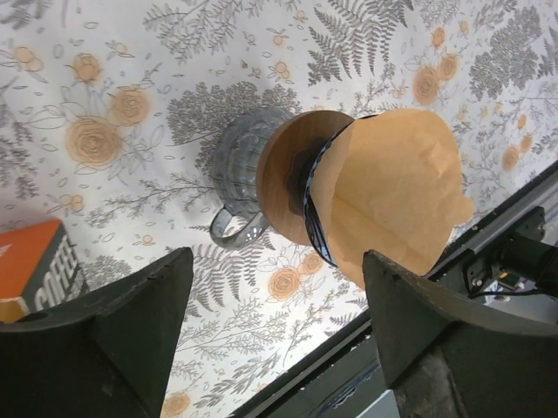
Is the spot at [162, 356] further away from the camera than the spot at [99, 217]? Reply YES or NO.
NO
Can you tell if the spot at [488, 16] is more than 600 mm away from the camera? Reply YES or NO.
NO
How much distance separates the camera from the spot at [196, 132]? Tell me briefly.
Roughly 304 mm.
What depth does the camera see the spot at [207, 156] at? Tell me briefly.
Roughly 314 mm.
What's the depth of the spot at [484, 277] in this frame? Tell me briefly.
Maybe 552 mm.
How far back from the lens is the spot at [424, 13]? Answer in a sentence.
It's 380 mm away.
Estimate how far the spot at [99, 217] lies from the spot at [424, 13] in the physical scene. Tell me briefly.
Approximately 401 mm.
